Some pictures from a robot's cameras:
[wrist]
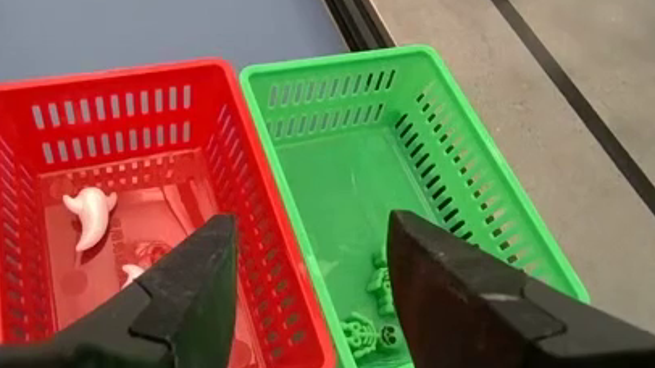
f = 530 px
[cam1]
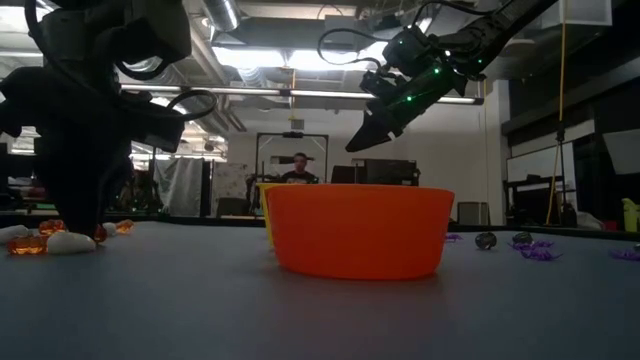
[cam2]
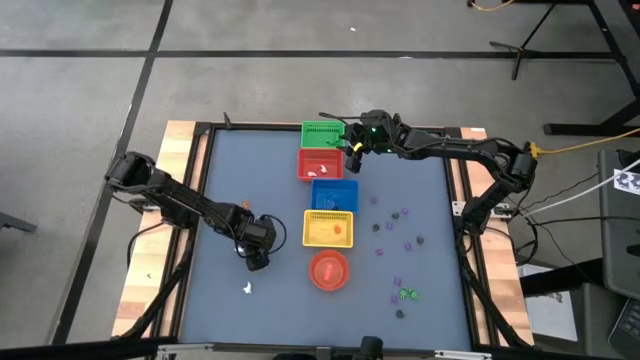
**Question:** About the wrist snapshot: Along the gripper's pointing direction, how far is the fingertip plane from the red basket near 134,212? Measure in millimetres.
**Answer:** 143 mm.

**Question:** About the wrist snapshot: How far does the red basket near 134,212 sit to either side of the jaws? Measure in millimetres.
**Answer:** Left: 73 mm.

